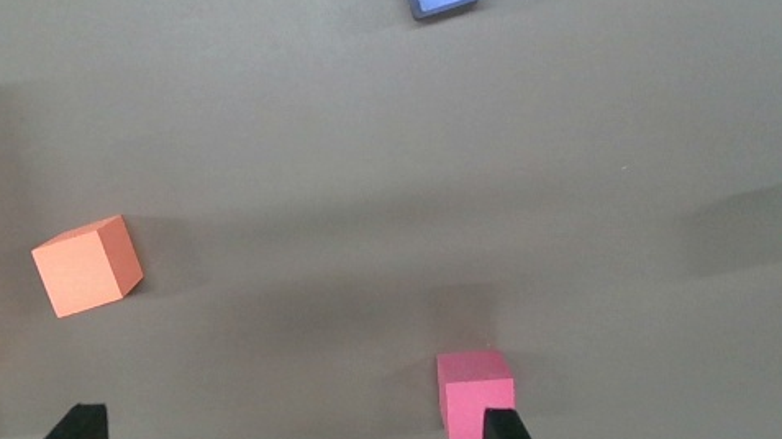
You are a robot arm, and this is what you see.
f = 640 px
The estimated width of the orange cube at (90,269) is eight centimetres.
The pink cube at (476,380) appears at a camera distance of fifty-four centimetres.
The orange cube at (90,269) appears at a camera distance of fifty-three centimetres.
